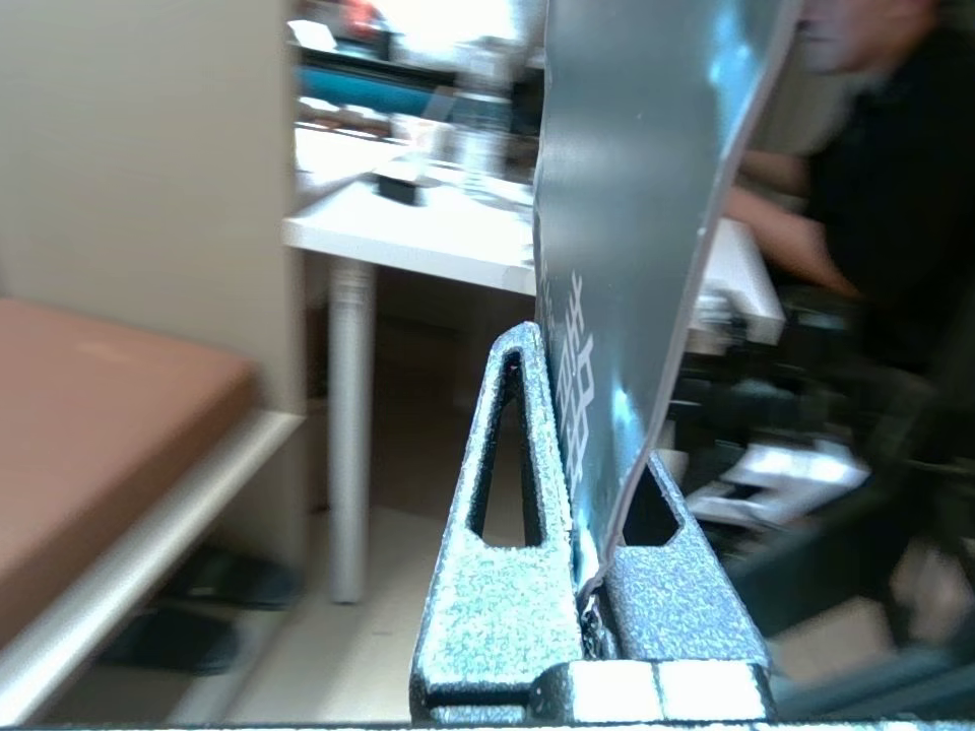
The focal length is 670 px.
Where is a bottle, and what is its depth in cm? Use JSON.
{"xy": [482, 115], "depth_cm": 100.5}
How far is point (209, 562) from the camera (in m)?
1.11
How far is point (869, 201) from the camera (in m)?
1.02
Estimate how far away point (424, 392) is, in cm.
184.0
